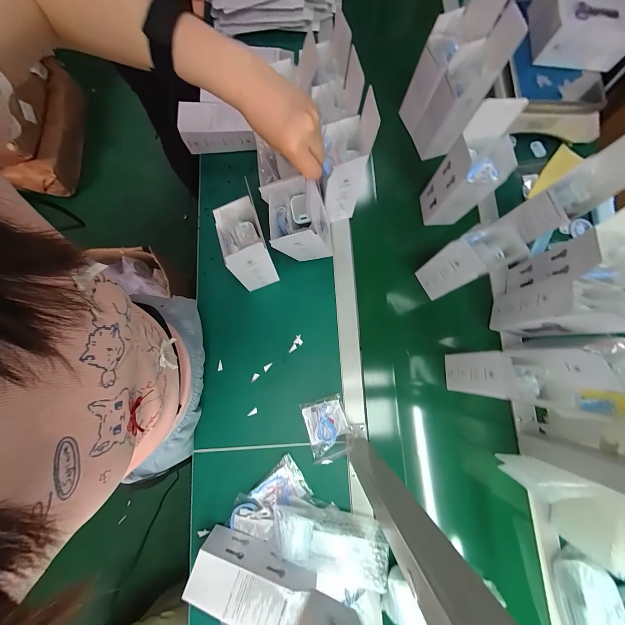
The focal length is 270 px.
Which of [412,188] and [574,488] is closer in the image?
[574,488]

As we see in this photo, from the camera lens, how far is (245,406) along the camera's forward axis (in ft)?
1.788

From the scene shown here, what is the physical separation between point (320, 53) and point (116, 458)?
625 millimetres

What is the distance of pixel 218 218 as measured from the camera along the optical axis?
1.386 feet

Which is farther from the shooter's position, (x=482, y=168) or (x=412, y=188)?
(x=412, y=188)

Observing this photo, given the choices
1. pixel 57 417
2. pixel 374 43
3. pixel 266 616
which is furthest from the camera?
pixel 374 43

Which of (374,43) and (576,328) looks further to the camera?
(374,43)

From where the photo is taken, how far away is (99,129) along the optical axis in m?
1.563

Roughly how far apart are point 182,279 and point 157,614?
114.7 cm

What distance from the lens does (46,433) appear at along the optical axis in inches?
6.97

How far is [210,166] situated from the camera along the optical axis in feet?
2.119

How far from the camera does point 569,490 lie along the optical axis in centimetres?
41.9

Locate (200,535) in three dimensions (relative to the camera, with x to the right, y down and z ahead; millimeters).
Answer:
(-205, 406, 498)

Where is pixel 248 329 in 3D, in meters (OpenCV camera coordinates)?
(-0.136, 0.035, 0.583)

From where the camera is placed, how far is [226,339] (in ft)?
1.900

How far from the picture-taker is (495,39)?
0.477 metres

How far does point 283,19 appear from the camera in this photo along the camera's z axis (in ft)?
2.244

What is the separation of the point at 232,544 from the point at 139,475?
0.654 ft

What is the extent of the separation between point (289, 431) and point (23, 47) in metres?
0.595

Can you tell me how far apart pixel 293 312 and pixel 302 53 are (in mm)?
453

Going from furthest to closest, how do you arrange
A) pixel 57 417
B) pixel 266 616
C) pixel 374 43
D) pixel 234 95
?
pixel 374 43
pixel 266 616
pixel 234 95
pixel 57 417

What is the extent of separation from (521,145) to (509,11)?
284mm

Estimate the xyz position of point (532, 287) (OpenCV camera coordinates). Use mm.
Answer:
(386, -43, 479)
